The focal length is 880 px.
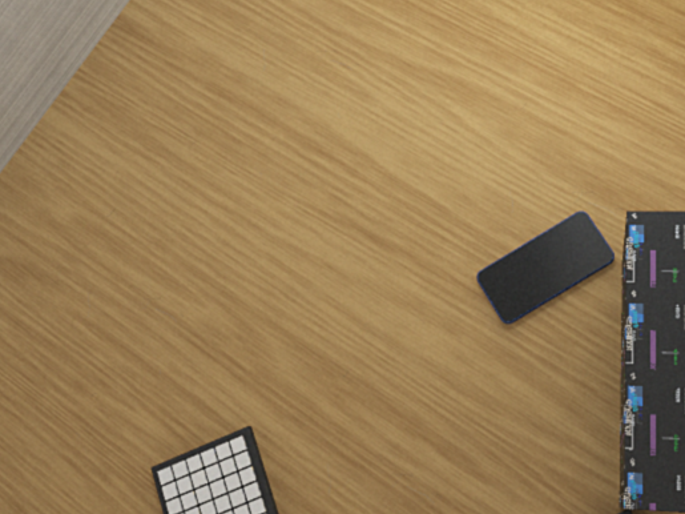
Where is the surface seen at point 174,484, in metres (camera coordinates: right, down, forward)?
(-0.196, 0.268, 1.076)

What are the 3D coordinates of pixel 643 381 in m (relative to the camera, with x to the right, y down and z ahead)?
(0.276, 0.115, 0.791)

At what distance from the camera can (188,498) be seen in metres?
1.066

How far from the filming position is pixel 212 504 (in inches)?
41.58

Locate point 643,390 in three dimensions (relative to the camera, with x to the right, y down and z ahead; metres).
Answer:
(0.276, 0.123, 0.789)

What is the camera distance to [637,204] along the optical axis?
3.361 feet

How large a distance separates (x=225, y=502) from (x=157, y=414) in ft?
0.484

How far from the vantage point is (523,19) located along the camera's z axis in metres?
1.129

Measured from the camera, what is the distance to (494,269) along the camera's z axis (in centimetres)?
104.4

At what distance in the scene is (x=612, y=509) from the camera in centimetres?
94.5

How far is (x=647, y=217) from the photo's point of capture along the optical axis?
2.719 feet

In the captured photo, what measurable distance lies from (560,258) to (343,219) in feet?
0.913

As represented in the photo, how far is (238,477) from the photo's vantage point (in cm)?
105.8

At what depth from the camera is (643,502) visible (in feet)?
2.508
